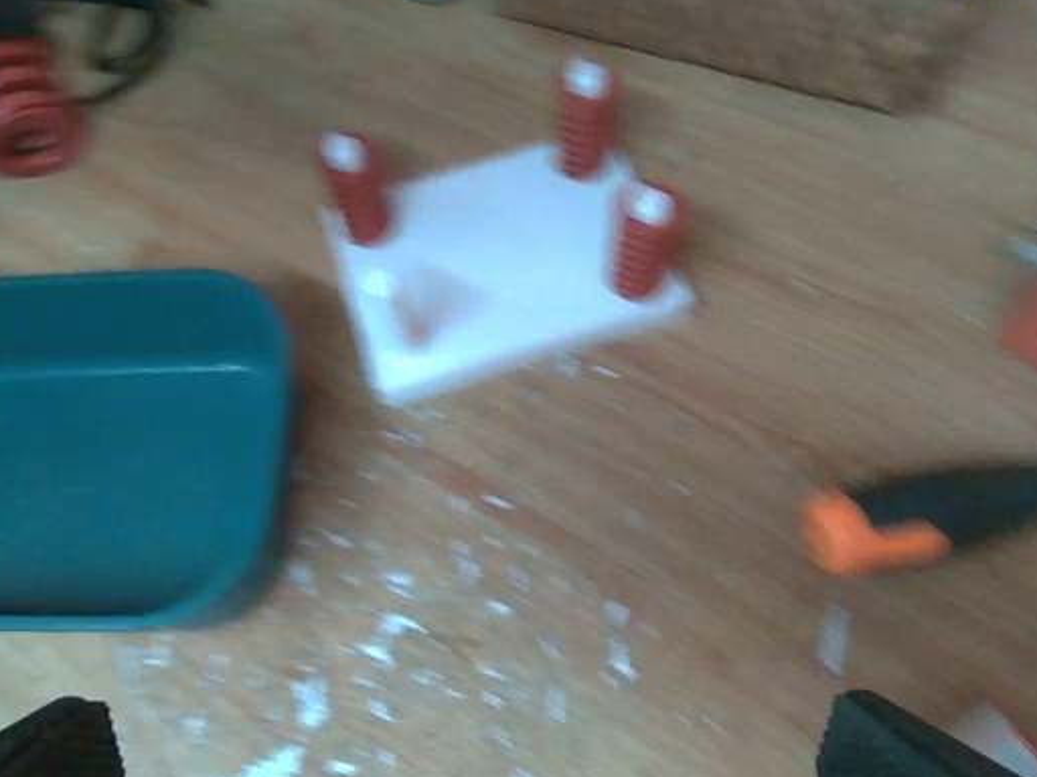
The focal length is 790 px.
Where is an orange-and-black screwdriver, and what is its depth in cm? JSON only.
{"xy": [898, 523], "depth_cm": 30.8}
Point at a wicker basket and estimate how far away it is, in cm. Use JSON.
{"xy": [857, 39], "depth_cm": 38.9}
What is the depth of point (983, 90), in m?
0.43
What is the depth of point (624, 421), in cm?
37.8
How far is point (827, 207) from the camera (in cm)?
41.2
